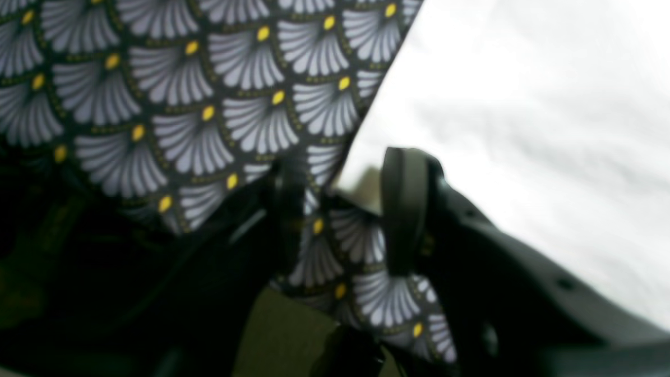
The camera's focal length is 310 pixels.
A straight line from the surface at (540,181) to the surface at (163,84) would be seventeen centimetres long.
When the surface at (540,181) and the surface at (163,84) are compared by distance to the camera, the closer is the surface at (163,84).
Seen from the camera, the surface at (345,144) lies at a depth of thirteen centimetres.
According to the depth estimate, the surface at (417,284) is thirteen centimetres from the camera.
